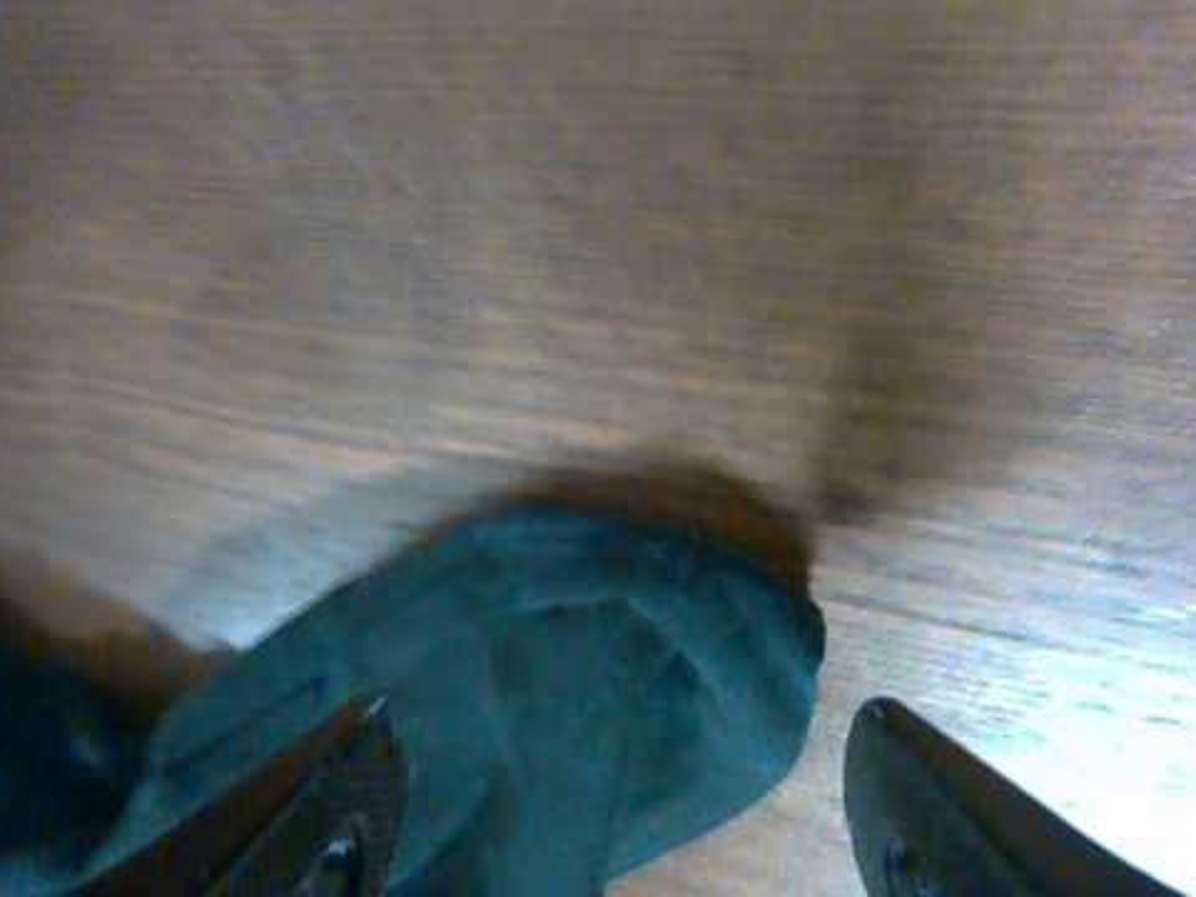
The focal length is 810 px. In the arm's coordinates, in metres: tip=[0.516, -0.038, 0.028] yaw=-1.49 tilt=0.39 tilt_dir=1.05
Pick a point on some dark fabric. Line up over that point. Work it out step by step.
Dark fabric: at (586, 651)
Going straight down, the gripper lands at: (682, 639)
Error right in the image ≈ -0.018 m
Error up in the image ≈ -0.007 m
Image right, in the arm's axes = (cos(yaw), sin(yaw)) = (cos(-1.49), sin(-1.49)) = (0.081, -0.997)
Image up, in the arm's axes = (-sin(yaw), cos(yaw)) = (0.997, 0.081)
Move = error right × image right + error up × image up = -0.018 × (0.081, -0.997) + (-0.007) × (0.997, 0.081) = (-0.008, 0.017) m
New position = tip + move = (0.516, -0.038) + (-0.008, 0.017) = (0.508, -0.021) m
Distance to move = √((-0.008)² + 0.017²) = 0.019 m
Lined up already (within 0.02 m)? 0.019 < 0.02, so yes
